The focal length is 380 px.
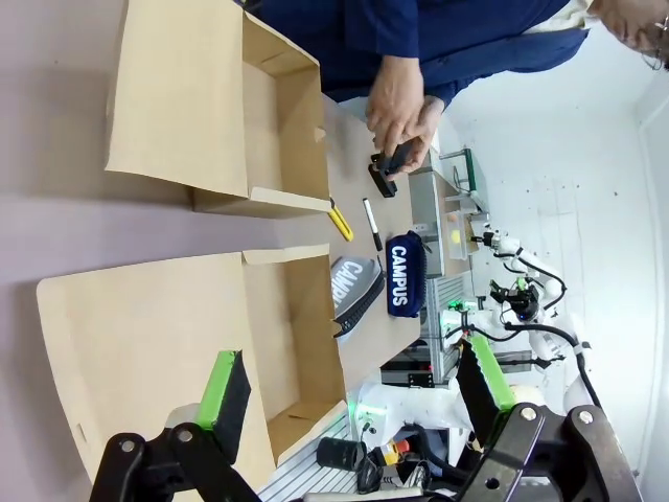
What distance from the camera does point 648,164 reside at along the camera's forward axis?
2489 mm

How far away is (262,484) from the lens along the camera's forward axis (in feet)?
1.136

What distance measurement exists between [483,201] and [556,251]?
1.201 metres

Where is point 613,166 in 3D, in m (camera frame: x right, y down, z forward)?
(2.483, -0.800, 2.673)

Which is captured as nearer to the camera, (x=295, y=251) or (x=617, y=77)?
(x=295, y=251)

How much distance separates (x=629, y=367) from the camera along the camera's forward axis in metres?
2.557

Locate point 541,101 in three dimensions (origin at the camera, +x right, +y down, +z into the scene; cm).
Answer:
(180.7, -134.6, 277.3)

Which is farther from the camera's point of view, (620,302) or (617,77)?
(620,302)

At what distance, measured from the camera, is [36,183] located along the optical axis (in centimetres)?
25.3

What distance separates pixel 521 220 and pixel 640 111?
163.7cm

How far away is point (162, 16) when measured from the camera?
25.4 cm

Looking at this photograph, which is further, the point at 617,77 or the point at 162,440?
the point at 617,77

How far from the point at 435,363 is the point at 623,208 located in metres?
2.292

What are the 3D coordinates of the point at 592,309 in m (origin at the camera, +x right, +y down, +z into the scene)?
(2.268, 0.461, 2.784)

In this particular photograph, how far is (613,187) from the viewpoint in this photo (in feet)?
8.809

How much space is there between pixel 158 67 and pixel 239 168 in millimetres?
139

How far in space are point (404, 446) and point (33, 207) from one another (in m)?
1.167

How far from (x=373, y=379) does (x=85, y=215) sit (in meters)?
0.973

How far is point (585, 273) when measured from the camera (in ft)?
9.275

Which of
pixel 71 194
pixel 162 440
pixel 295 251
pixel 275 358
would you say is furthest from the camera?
pixel 275 358

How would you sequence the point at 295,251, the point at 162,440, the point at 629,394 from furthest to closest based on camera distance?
the point at 629,394 → the point at 295,251 → the point at 162,440

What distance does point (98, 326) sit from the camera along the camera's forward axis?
9.53 inches

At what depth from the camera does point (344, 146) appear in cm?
79.9
